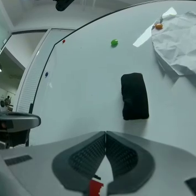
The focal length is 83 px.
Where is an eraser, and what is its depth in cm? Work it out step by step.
Position in the image: (134, 96)
Opposite edges: (122, 96), (147, 95)
Span in pixels = sqrt((147 - 122)^2 + (96 - 95)^2) = 25 px
Physical span: about 5.4 cm
Depth = focal length * physical span / span in pixels = 83 * 5.4 / 25 = 17.9 cm
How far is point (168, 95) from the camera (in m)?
0.178
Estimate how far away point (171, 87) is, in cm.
17.9
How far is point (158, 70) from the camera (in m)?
0.206
